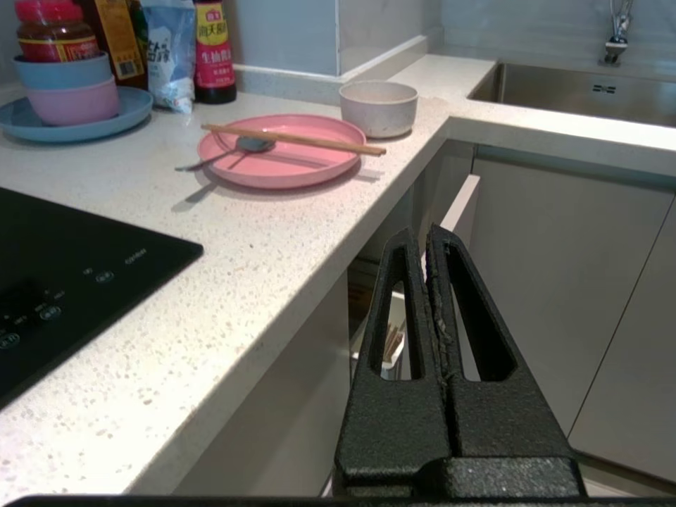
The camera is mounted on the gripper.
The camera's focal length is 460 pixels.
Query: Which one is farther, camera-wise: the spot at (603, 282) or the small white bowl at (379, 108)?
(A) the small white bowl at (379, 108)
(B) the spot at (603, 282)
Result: (B)
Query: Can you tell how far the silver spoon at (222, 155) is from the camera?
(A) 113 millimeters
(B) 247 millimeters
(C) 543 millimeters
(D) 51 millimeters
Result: (C)
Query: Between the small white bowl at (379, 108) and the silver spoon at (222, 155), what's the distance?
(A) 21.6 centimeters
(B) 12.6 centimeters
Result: (A)
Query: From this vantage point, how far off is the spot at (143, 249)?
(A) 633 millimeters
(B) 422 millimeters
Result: (B)
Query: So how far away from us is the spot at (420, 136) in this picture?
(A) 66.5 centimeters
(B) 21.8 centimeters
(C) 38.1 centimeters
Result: (A)
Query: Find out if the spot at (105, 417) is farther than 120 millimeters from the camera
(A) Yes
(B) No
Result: (A)
